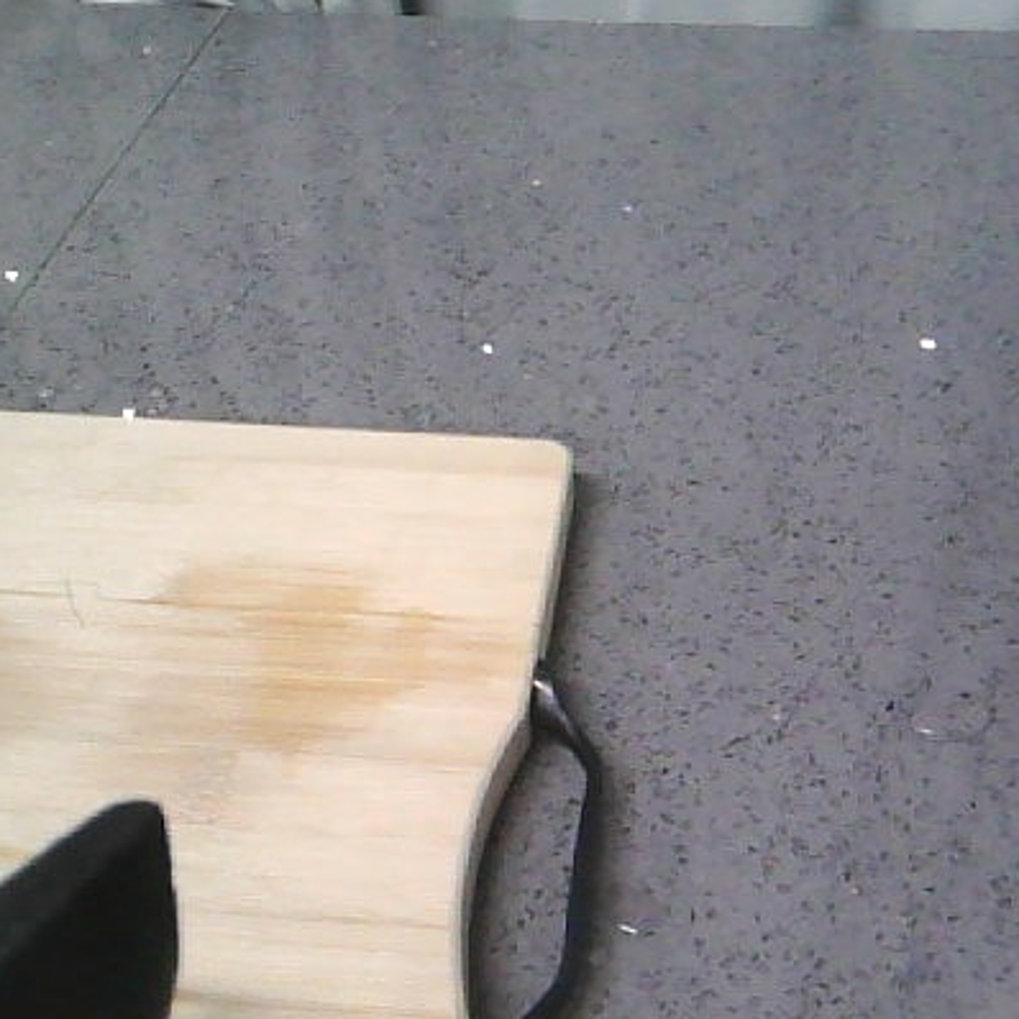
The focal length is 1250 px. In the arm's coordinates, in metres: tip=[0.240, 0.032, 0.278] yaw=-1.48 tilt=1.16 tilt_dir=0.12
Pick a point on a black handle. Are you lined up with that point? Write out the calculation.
Black handle: pixel (587, 846)
Going straight down, the gripper lands: below the picture
Offset right in the picture ≈ -0.021 m
Offset up in the picture ≈ 0.101 m
Picture right, in the arm's axes = (cos(yaw), sin(yaw)) = (cos(-1.48), sin(-1.48)) = (0.091, -0.996)
Picture up, in the arm's axes = (-sin(yaw), cos(yaw)) = (0.996, 0.091)
Move = offset right × picture right + offset up × picture up = -0.021 × (0.091, -0.996) + 0.101 × (0.996, 0.091) = (0.099, 0.030) m
Target = tip + move = (0.240, 0.032) + (0.099, 0.030) = (0.339, 0.062) m
Length of the move = √(0.099² + 0.030²) = 0.103 m
Lined up (within 0.02 m)? 0.103 ≥ 0.02, so no
